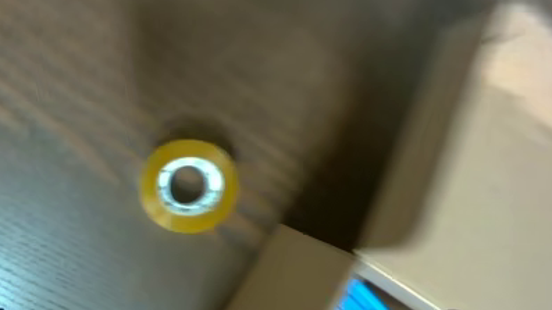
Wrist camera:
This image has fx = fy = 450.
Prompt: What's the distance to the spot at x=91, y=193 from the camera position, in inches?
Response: 9.8 in

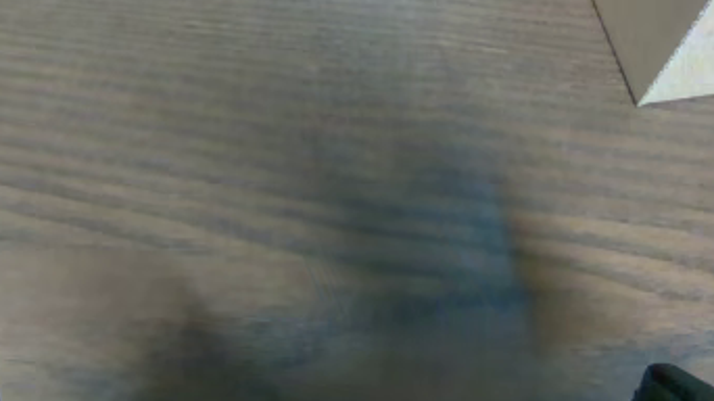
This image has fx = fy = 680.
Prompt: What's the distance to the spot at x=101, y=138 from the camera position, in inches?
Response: 7.9 in

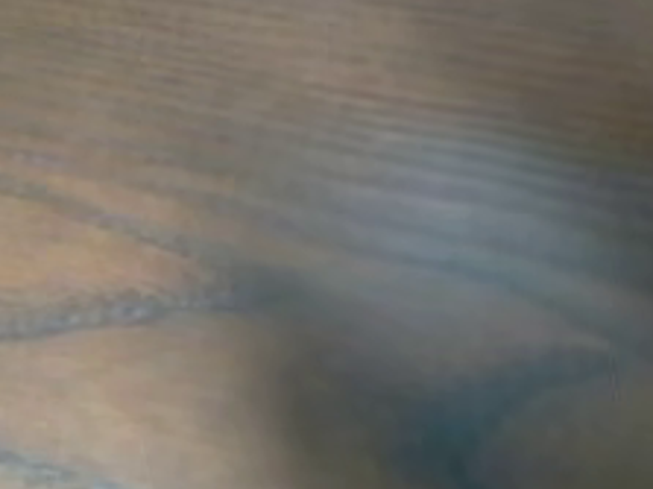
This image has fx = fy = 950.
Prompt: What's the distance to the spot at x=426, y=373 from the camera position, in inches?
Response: 9.5 in

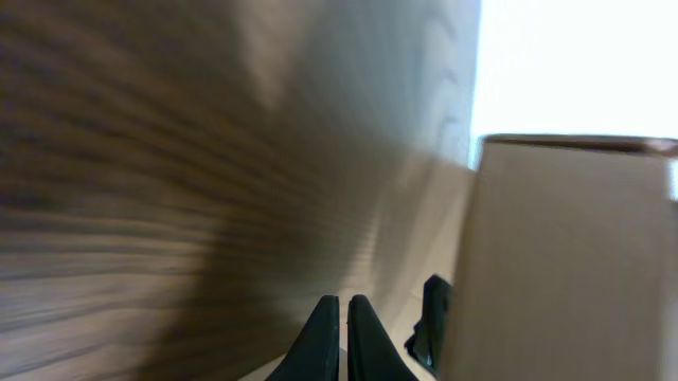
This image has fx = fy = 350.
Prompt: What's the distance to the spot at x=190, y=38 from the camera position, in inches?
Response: 3.0 in

